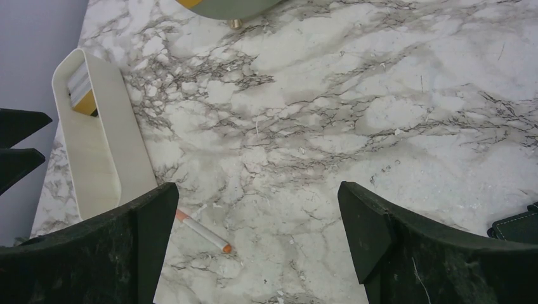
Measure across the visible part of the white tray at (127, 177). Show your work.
Physical size ≈ 12.4 cm
Opposite edges: (65, 138), (134, 118)
Size in pixels = √((134 - 65)² + (138 - 118)²) = 72 px
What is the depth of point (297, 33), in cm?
41.1
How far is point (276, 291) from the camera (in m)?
0.362
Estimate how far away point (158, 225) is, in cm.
12.1
